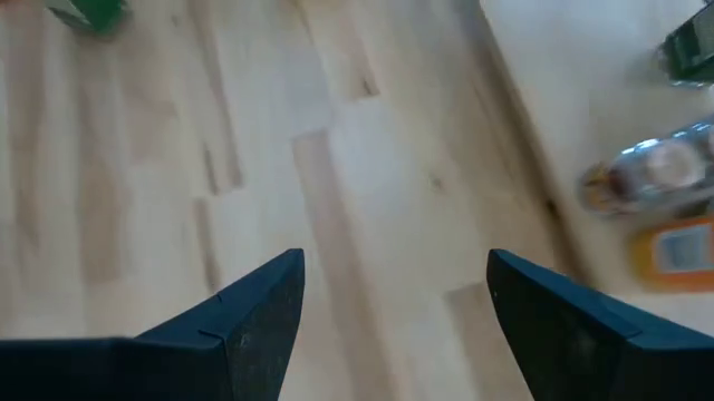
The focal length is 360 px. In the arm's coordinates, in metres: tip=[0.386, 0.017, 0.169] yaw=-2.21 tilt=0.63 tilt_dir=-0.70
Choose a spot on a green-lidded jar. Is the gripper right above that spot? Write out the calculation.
Green-lidded jar: pixel (93, 16)
Where the gripper would land: (367, 285)
Offset right in the picture ≈ -0.231 m
Offset up in the picture ≈ 0.216 m
Picture right, in the arm's axes = (cos(yaw), sin(yaw)) = (cos(-2.21), sin(-2.21)) = (-0.597, -0.803)
Picture up, in the arm's axes = (-sin(yaw), cos(yaw)) = (0.803, -0.597)
Move = offset right × picture right + offset up × picture up = -0.231 × (-0.597, -0.803) + 0.216 × (0.803, -0.597) = (0.311, 0.057) m
Goal = tip + move = (0.386, 0.017) + (0.311, 0.057) = (0.697, 0.074) m
Length of the move = √(0.311² + 0.057²) = 0.316 m
Lined up (within 0.02 m)? 0.316 ≥ 0.02, so no
